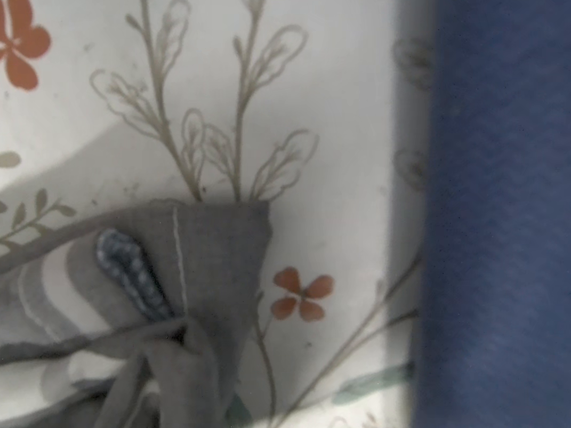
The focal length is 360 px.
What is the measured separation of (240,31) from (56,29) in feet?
0.117

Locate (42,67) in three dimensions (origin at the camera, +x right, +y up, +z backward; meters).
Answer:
(-0.048, 0.028, -0.065)

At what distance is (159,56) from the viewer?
67mm

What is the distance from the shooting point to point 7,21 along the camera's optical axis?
0.062 m

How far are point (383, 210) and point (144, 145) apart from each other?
5.0 cm

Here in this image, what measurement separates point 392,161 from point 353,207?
0.034 ft

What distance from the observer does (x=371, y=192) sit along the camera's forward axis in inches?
3.07

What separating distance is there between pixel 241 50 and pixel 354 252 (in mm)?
44

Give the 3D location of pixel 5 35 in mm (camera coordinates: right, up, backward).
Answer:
(-55, 34, -62)

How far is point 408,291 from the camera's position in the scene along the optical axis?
0.278 feet

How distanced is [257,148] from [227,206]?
1.2 cm

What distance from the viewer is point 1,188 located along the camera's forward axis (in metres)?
0.069

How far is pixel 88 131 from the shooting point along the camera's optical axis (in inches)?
2.71

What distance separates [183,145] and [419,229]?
50 mm

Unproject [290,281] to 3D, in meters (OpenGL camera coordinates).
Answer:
(0.000, -0.014, -0.082)

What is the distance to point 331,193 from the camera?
3.04 inches

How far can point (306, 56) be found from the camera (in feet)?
0.229

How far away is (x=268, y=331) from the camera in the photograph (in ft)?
0.279
